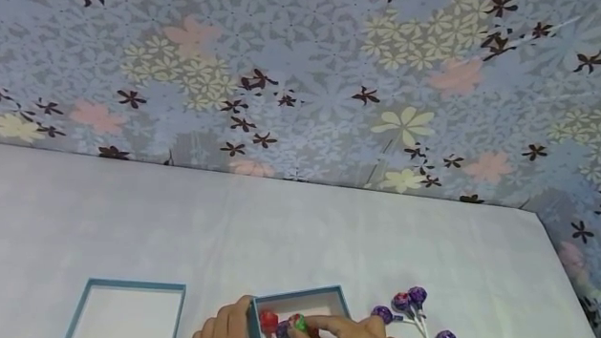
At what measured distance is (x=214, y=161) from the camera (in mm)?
795

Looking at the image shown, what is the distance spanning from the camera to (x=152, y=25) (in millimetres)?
534

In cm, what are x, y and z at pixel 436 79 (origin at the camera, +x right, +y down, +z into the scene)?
(18.6, -13.6, 61.3)

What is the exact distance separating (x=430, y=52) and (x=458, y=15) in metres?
0.064

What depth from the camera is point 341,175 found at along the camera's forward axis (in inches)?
31.93

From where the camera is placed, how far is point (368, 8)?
0.503 m

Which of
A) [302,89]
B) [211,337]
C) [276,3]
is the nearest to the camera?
[276,3]

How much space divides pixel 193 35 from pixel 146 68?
9.6cm

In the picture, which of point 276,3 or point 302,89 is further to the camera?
point 302,89

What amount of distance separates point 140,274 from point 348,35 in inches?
17.53

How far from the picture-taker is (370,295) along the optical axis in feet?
2.301

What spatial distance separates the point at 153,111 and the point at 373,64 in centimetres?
33.0

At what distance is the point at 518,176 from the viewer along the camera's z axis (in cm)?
79.6

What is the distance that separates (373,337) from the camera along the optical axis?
519 millimetres

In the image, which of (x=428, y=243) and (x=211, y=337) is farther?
(x=428, y=243)

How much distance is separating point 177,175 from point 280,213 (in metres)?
0.188

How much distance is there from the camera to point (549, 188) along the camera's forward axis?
0.797m

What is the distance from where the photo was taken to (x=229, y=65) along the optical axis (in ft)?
1.932

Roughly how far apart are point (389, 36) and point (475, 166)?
1.140 ft

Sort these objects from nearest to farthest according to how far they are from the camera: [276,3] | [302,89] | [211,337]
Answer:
1. [276,3]
2. [211,337]
3. [302,89]

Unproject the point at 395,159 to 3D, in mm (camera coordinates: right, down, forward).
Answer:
(159, -18, 771)

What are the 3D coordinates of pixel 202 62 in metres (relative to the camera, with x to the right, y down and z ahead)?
(-0.126, -0.152, 0.586)
